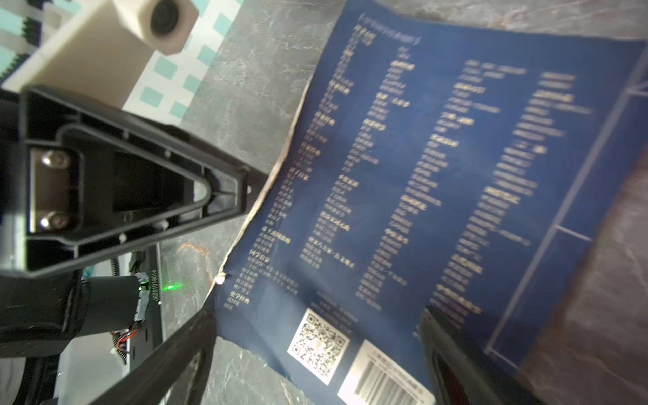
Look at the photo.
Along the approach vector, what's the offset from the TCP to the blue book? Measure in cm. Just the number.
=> 5.1
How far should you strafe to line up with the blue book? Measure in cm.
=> right by 7.4
